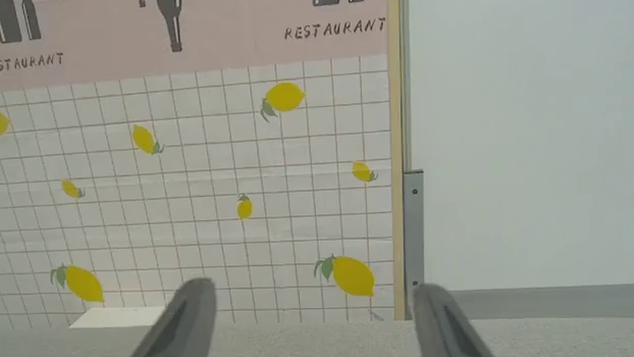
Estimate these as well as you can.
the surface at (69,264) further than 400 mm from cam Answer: Yes.
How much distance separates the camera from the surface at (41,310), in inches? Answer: 43.4 in.
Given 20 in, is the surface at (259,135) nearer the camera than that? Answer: No.
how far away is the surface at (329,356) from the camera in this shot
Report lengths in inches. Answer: 16.8 in.
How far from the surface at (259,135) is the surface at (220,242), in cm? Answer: 23.3 cm.
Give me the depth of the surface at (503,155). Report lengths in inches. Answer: 43.2 in.
